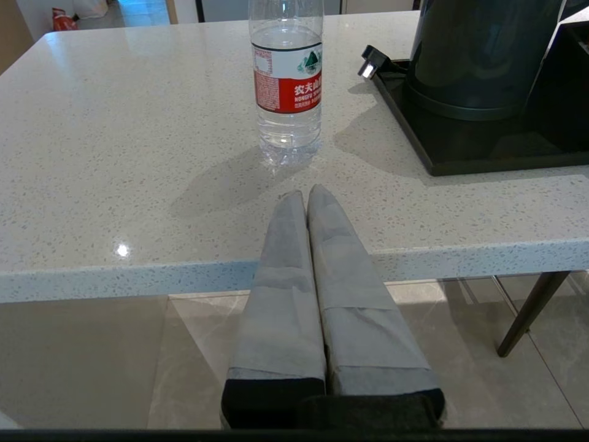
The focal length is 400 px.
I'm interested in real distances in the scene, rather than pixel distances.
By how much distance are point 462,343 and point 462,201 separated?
41.23 inches

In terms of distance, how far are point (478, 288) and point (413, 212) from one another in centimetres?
118.8

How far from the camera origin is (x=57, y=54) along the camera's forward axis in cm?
65.1

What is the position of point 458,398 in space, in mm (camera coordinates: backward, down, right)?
(-1155, 505, 464)

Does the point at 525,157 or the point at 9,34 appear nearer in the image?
the point at 525,157

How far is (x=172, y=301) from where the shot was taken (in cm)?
140.6

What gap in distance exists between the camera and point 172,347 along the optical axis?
1.31 m

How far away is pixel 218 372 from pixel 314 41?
1134 millimetres

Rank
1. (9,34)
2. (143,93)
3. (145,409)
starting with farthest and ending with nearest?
(9,34) → (145,409) → (143,93)

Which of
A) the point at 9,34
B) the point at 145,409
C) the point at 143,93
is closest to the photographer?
the point at 143,93

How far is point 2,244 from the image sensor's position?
0.34 meters

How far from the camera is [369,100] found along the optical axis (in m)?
0.52

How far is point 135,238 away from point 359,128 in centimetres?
27.5

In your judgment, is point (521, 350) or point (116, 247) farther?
point (521, 350)

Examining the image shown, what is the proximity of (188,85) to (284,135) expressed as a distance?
0.24 meters

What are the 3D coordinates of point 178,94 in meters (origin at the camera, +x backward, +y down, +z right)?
(-0.532, -0.170, -0.155)

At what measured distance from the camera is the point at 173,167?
412mm

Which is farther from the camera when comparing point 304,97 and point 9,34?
point 9,34

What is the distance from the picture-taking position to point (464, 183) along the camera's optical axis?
393 millimetres

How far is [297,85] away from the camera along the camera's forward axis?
35.2 cm

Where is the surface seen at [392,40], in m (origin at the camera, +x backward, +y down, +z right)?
(-0.659, -0.291, 0.158)

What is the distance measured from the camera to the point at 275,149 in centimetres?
41.1

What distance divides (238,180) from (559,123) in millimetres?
355
